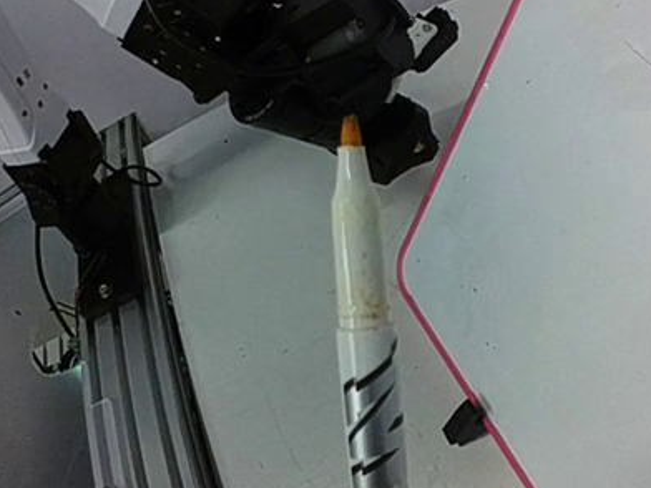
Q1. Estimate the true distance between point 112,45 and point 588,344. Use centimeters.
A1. 61.1 cm

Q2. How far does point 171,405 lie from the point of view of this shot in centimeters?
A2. 43.5 cm

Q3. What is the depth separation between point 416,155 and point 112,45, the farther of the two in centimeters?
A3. 18.8 cm

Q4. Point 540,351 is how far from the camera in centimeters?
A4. 29.2 cm

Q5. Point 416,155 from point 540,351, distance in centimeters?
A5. 20.5 cm

